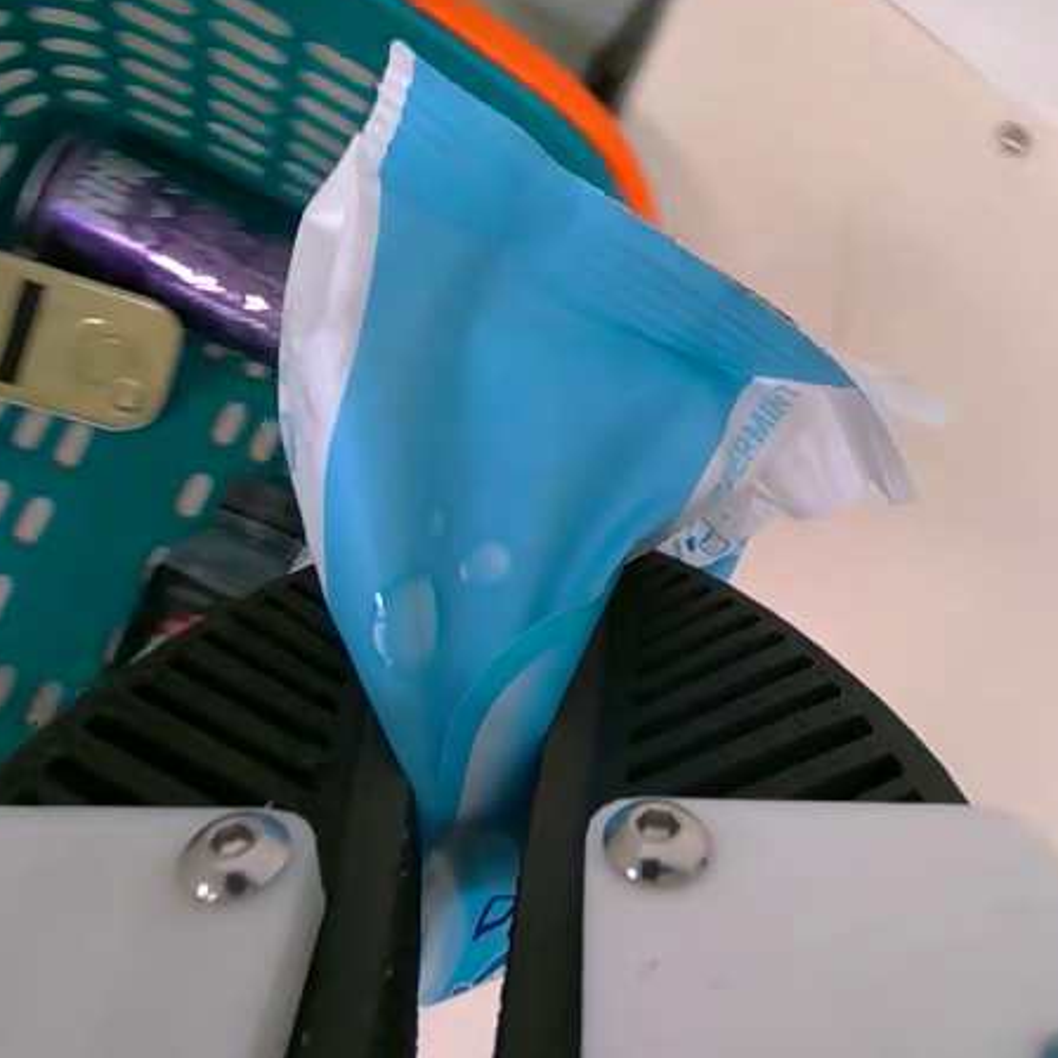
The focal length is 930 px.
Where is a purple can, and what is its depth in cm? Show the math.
Pixel: (102, 216)
Edges: (140, 292), (190, 190)
Size in the image = √((190 − 140)² + (292 − 190)²) = 114 px
Actual size ≈ 4.7 cm
Distance from the camera = focal length × actual size ÷ size in the image = 930 × 4.7 ÷ 114 = 38.3 cm
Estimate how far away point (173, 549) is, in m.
0.38
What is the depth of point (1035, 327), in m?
0.43
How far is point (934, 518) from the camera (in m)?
0.40
